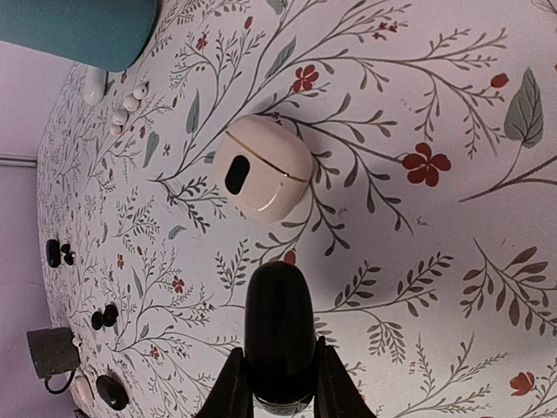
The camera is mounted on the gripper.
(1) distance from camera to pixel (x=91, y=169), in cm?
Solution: about 32.2 cm
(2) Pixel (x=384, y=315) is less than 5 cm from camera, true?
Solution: no
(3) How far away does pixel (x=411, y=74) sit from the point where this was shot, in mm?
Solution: about 112 mm
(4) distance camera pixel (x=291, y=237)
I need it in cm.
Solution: about 14.8 cm
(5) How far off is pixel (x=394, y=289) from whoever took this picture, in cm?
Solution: about 11.7 cm
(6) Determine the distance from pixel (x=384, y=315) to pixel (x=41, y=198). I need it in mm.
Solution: about 797 mm
